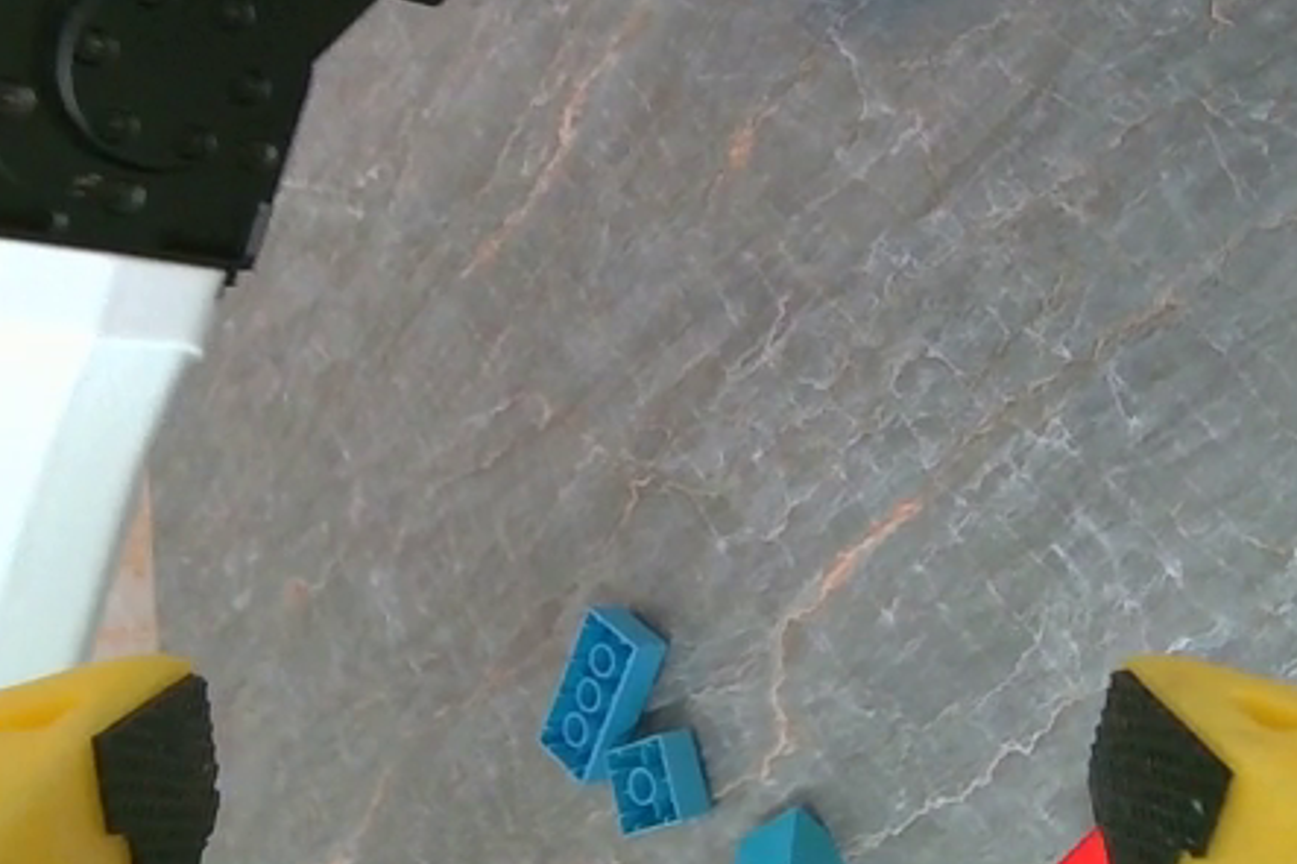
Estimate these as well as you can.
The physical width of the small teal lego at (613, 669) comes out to 3.8cm.
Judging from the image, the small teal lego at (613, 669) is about 6.9cm long.
